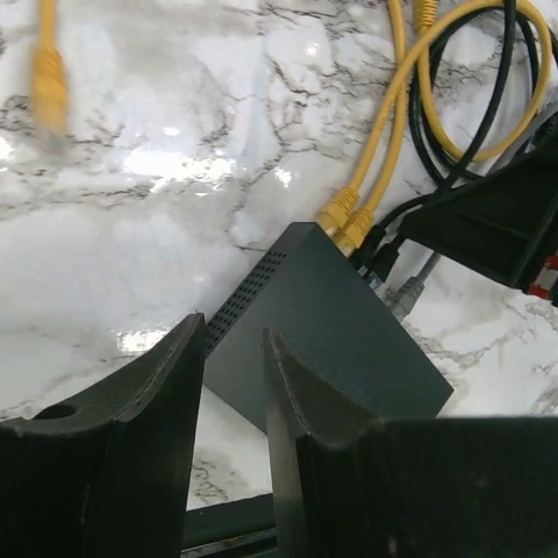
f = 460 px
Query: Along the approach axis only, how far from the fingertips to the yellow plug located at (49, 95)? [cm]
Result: 10.2 cm
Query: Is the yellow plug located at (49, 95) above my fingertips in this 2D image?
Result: yes
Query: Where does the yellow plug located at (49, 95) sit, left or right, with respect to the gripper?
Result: left
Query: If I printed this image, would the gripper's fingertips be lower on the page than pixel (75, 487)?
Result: no
